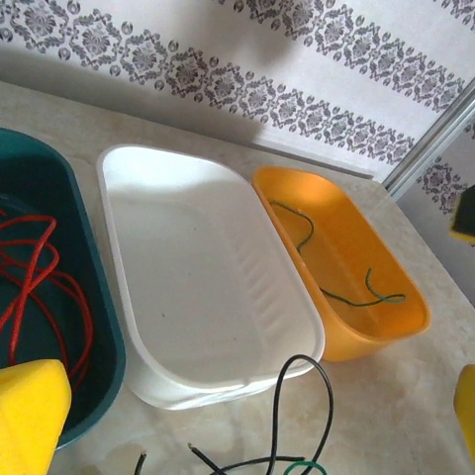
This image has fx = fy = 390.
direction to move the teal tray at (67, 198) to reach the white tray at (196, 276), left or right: right
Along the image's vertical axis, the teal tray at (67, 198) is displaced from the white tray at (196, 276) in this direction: up.
